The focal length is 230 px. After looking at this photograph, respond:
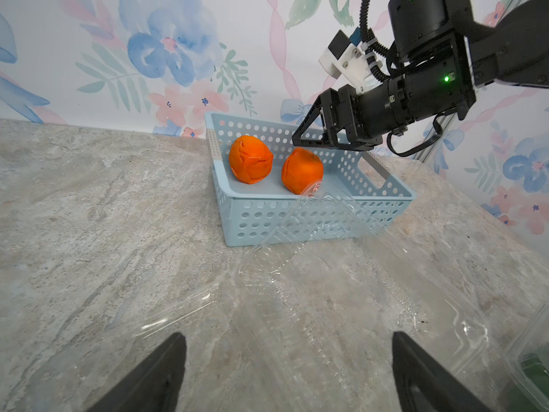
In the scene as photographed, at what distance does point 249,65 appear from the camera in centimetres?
46.9

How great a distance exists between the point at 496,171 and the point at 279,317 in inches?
31.30

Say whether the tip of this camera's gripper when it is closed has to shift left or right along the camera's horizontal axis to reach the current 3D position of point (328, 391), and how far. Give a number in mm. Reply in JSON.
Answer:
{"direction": "right", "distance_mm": 42}

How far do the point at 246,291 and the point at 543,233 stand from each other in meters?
0.787

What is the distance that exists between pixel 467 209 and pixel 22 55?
0.931 metres

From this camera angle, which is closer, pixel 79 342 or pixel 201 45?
pixel 79 342

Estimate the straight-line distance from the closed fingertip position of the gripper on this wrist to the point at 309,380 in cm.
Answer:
15.0

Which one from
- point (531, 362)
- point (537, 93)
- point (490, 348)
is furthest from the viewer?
point (537, 93)

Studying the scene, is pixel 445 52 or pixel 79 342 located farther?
pixel 445 52

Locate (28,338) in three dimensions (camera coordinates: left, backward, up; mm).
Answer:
(187, -189, -95)

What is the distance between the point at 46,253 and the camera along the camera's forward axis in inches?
9.48

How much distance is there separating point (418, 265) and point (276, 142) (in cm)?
32.2

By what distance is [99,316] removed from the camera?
0.687 feet

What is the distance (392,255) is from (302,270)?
169 millimetres

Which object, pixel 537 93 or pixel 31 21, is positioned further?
pixel 537 93

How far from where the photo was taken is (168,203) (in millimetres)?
328

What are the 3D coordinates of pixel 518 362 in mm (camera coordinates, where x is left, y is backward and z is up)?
(-229, -197, -137)

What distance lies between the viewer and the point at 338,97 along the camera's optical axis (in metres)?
0.298

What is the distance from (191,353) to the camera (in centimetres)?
20.3

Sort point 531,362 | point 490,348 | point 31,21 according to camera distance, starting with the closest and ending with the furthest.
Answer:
1. point 531,362
2. point 490,348
3. point 31,21

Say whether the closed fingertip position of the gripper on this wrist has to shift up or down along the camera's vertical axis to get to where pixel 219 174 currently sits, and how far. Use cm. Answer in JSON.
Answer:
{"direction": "up", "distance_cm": 8.3}

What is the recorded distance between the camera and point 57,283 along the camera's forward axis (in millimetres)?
223

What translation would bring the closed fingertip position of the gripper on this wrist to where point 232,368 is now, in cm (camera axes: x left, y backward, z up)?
(4.2, -10.6, -7.9)

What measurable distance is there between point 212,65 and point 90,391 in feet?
1.522

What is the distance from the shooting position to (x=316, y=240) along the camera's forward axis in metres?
0.339

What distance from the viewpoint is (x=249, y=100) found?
50.9 centimetres

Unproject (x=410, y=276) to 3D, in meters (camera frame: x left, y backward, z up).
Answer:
(-0.208, -0.337, -0.100)
